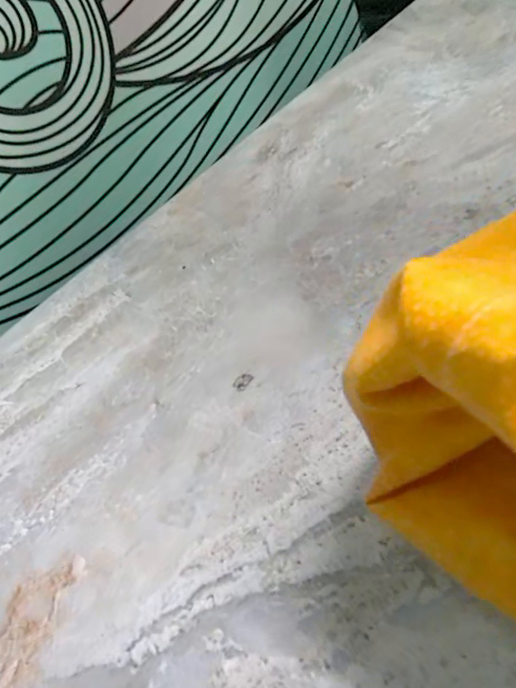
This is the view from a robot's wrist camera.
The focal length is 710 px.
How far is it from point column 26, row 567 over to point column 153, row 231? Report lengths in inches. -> 7.0
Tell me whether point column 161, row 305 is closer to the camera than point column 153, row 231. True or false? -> True
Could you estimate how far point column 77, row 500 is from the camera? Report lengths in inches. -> 8.1
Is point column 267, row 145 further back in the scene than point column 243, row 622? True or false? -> True
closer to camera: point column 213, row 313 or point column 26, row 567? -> point column 26, row 567
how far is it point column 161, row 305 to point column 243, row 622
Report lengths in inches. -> 5.8
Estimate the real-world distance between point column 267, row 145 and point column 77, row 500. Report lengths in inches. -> 8.2
